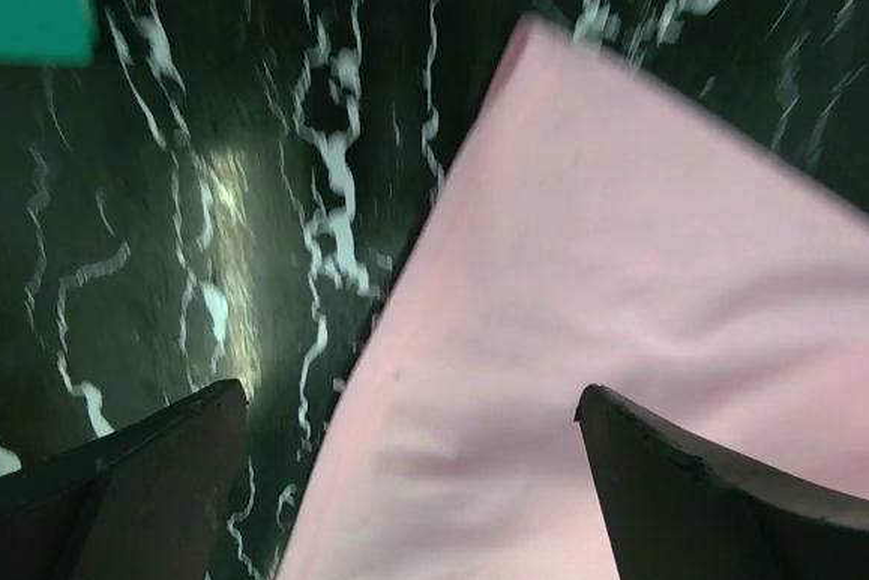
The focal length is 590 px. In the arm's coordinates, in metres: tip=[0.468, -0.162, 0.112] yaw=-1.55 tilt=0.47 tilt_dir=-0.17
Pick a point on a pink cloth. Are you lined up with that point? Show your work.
Pink cloth: pixel (614, 242)
Where the gripper would land: (393, 265)
Gap right in the image ≈ 0.092 m
Gap up in the image ≈ 0.009 m
Image right, in the arm's axes = (cos(yaw), sin(yaw)) = (cos(-1.55), sin(-1.55)) = (0.021, -1.000)
Image up, in the arm's axes = (-sin(yaw), cos(yaw)) = (1.000, 0.021)
Move = gap right × image right + gap up × image up = 0.092 × (0.021, -1.000) + 0.009 × (1.000, 0.021) = (0.011, -0.092) m
Goal = tip + move = (0.468, -0.162) + (0.011, -0.092) = (0.479, -0.254) m
Distance to move = √(0.011² + (-0.092)²) = 0.093 m
Lined up (within 0.02 m)? 0.093 ≥ 0.02, so no
